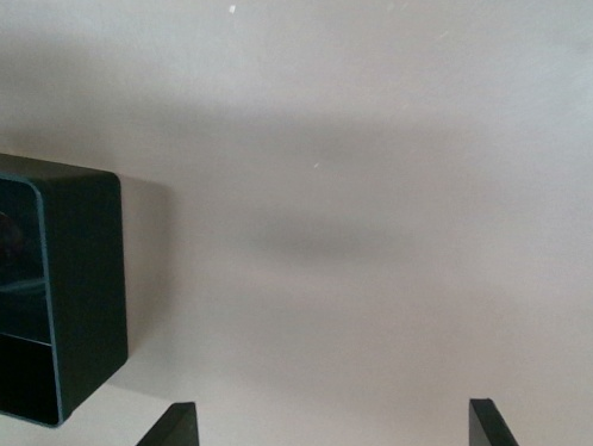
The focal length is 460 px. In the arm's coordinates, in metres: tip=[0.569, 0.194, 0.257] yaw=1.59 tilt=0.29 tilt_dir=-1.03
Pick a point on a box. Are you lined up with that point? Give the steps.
Box: pixel (82, 276)
Where the gripper would land: (422, 233)
Gap right in the image ≈ -0.310 m
Gap up in the image ≈ -0.039 m
Image right, in the arm's axes = (cos(yaw), sin(yaw)) = (cos(1.59), sin(1.59)) = (-0.019, 1.000)
Image up, in the arm's axes = (-sin(yaw), cos(yaw)) = (-1.000, -0.019)
Move = gap right × image right + gap up × image up = -0.310 × (-0.019, 1.000) + (-0.039) × (-1.000, -0.019) = (0.045, -0.309) m
Target = tip + move = (0.569, 0.194) + (0.045, -0.309) = (0.614, -0.115) m
Distance to move = √(0.045² + (-0.309)²) = 0.312 m
Lined up (within 0.02 m)? 0.312 ≥ 0.02, so no
